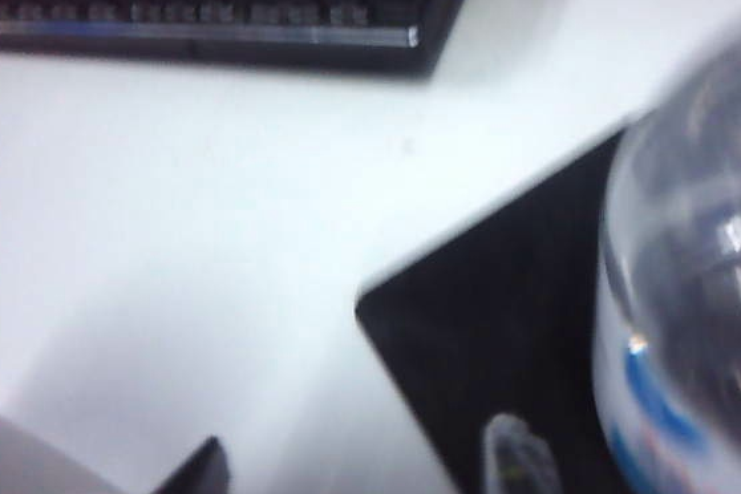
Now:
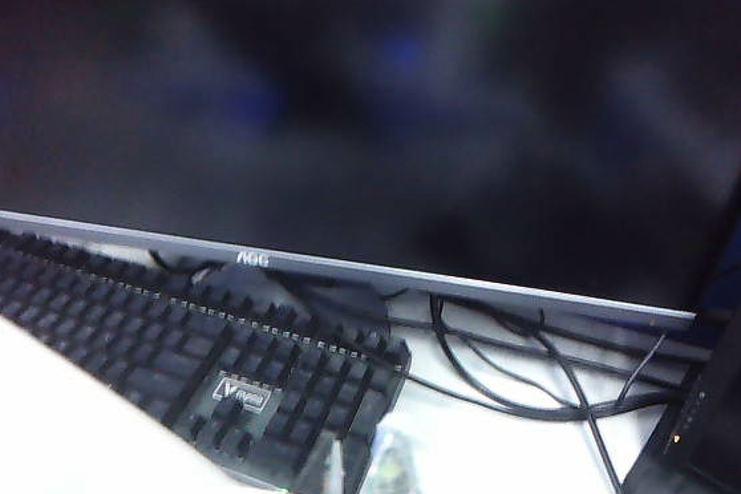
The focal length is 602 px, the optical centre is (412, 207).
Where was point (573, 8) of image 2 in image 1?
out of view
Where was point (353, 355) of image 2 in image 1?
out of view
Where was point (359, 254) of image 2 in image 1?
out of view
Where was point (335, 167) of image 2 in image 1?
out of view
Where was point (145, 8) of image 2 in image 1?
out of view
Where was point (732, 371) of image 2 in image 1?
out of view
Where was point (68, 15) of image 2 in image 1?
out of view
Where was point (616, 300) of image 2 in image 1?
out of view
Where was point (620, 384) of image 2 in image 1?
out of view
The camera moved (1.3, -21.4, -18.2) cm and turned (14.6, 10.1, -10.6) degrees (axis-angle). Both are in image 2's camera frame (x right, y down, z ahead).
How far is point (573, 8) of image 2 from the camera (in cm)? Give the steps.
In image 1: out of view, so can't triangulate
Estimated depth ≈ 31.0 cm
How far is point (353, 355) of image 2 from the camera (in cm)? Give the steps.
In image 1: out of view, so can't triangulate
Estimated depth ≈ 48.4 cm
